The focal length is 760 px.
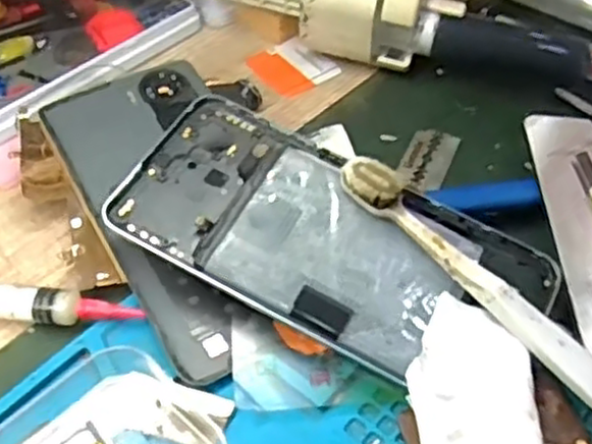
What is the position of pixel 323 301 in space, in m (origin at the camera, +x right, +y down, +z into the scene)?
(0.010, 0.029, 0.281)

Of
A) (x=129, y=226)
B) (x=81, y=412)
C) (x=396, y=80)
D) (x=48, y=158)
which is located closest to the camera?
(x=81, y=412)

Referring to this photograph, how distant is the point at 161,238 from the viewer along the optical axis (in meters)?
0.29

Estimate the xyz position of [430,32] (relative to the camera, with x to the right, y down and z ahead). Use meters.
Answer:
(0.067, -0.095, 0.373)

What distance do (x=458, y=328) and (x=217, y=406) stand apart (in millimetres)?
91

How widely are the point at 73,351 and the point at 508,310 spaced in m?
0.16

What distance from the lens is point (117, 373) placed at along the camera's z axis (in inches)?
10.99

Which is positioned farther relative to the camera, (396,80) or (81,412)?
(396,80)

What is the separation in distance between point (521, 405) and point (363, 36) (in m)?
0.20

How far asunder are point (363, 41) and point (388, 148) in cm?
6.0

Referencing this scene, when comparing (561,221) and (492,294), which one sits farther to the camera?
(561,221)

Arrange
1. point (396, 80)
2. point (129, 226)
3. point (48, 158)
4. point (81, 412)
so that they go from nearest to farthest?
1. point (81, 412)
2. point (129, 226)
3. point (48, 158)
4. point (396, 80)

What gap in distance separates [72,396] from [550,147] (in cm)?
22.4

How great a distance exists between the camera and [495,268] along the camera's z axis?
0.30m

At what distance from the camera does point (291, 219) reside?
297 millimetres

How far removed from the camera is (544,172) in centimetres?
32.8

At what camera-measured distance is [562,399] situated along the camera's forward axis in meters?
0.27

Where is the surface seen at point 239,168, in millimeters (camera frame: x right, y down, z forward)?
(-23, -22, 315)

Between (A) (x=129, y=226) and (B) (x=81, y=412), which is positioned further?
(A) (x=129, y=226)

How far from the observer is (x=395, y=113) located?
0.38 metres

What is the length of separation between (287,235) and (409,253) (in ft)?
0.16

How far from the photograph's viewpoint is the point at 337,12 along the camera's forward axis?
37.4cm

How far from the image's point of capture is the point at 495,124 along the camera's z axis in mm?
376
